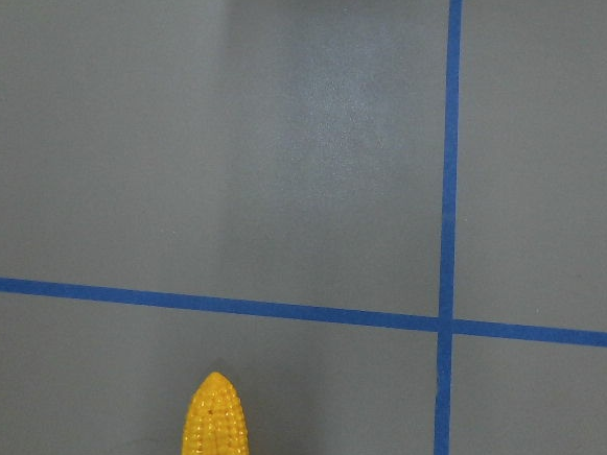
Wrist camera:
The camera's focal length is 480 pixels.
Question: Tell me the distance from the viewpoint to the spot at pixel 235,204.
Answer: ~35.9 centimeters

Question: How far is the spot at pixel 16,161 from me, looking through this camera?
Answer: ~37.1 centimeters

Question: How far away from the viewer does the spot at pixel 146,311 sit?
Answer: ~34.5 centimeters

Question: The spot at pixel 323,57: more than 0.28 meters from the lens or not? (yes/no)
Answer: yes

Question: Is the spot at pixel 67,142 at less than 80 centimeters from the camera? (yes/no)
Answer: yes

